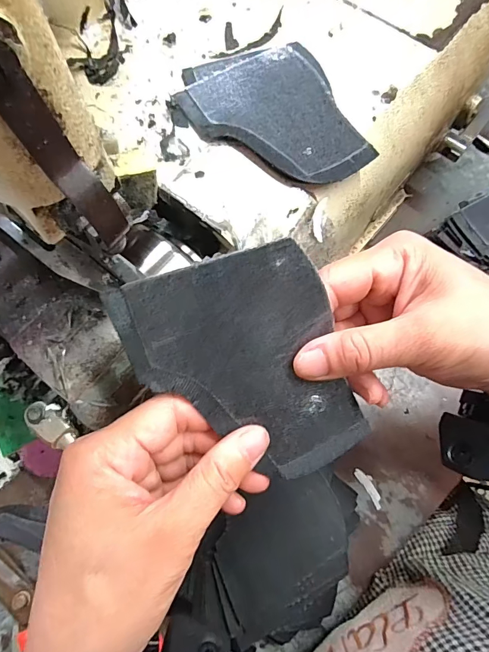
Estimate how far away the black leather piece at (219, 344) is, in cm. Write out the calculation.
Opposite edges: (225, 254), (294, 479)
Physical size ≈ 10.8 cm
Apparent size = √((294 − 225)² + (479 − 254)²) = 235 px
Focal length ≈ 380 px
Depth = focal length × physical size / apparent size = 380 × 10.8 / 235 = 17.5 cm
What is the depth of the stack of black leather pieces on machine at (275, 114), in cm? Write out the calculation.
Opposite edges: (234, 54), (321, 185)
Physical size ≈ 10.6 cm
Apparent size = √((321 − 234)² + (185 − 54)²) = 157 px
Depth = focal length × physical size / apparent size = 380 × 10.6 / 157 = 25.7 cm
